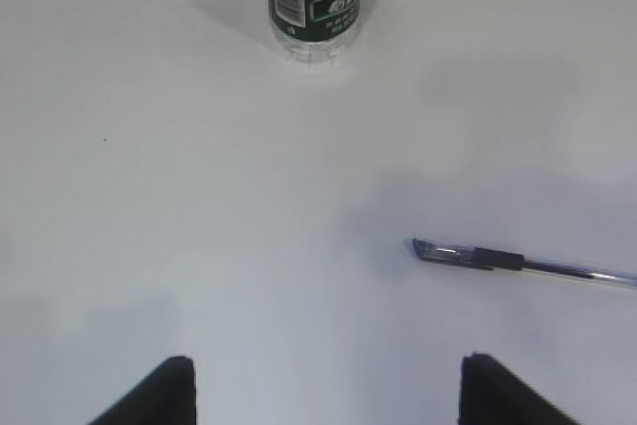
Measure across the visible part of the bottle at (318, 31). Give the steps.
Actual span ~ 5.5 cm
Edge pixels: (274, 31), (356, 31)
Apparent span = 356 - 274 = 82 px
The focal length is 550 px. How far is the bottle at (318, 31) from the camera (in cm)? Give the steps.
Distance = focal length * actual span / apparent span = 550 * 5.5 / 82 = 36.9 cm
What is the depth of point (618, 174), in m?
0.36
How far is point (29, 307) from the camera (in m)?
0.34
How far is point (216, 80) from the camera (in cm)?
37.7
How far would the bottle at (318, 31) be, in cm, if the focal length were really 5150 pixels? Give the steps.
Distance = focal length * actual span / apparent span = 5150 * 5.5 / 82 = 345.4 cm
